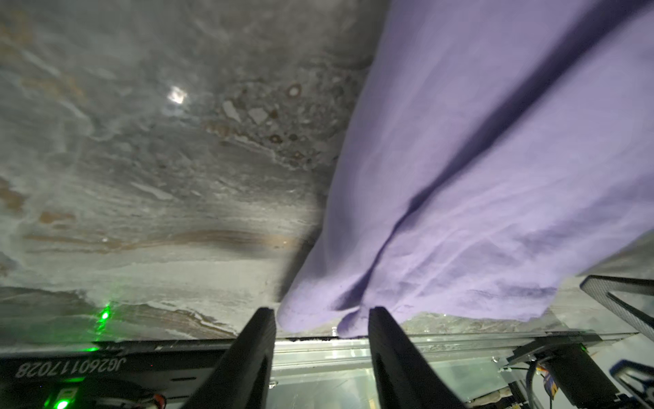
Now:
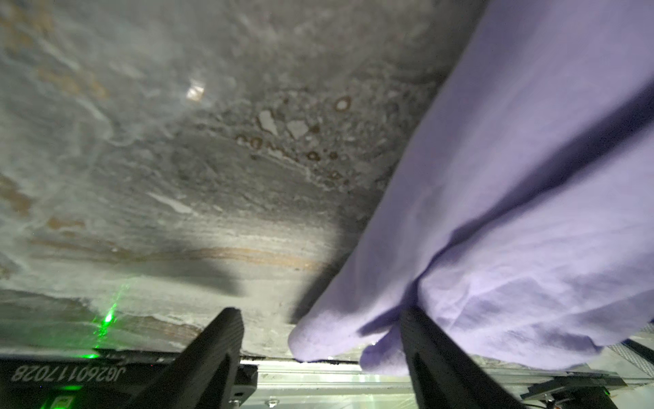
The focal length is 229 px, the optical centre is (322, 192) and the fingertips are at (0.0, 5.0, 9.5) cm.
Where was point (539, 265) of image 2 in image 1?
[491, 226]
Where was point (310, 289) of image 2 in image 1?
[291, 266]
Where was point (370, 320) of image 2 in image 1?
[345, 289]
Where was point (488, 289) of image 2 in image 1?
[452, 255]
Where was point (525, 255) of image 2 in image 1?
[476, 217]
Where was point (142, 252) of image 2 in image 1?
[131, 240]
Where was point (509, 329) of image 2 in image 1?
[475, 288]
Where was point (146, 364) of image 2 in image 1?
[145, 353]
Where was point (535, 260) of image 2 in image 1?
[486, 221]
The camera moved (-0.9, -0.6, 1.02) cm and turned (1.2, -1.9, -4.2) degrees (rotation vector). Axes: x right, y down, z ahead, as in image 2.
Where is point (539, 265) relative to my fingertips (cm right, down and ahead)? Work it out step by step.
Match in image 1: (491, 226)
Lens distortion: small
Without the rotation = (491, 226) rotated by (-1.2, 1.9, 4.2) degrees = (500, 245)
Parallax in x = 500 − 539 = -39 px
Pixels from centre = 500 − 322 = 178 px
Depth = (focal length × move right − pixels from centre × move ahead) / parallax = (229 × (-0.9) − 178 × 1.02) / (-39) = (-206.1 − 181.56) / (-39) = -387.66 / (-39) = 9.9 cm
Right of the camera ≈ 9.5 cm
Down from the camera ≈ 3.0 cm
From the fingertips = (right, down, depth) − fingertips = (9.5, 3.0, 9.9) − (0.0, 5.0, 9.5) = (9.5, -2.0, 0.4) cm
Would the fingertips close on that exact spot? no
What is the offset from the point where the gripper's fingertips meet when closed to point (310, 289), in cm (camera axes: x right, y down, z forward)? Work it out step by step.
Match in image 1: (291, 266)
Lens distortion: small
Without the rotation = (291, 266) rotated by (-1.2, 1.9, 4.2) degrees = (293, 269)
Parallax in y = 269 − 289 = -20 px
Pixels from centre = 269 − 192 = 77 px
Depth = (focal length × move down − pixels from centre × move ahead) / parallax = (229 × (-0.6) − 77 × 1.02) / (-20) = (-137.4 − 78.54) / (-20) = -215.94 / (-20) = 10.8 cm
Right of the camera ≈ -0.6 cm
Down from the camera ≈ 4.3 cm
From the fingertips = (right, down, depth) − fingertips = (-0.6, 4.3, 10.8) − (0.0, 5.0, 9.5) = (-0.6, -0.7, 1.3) cm
Would the fingertips close on that exact spot? maybe
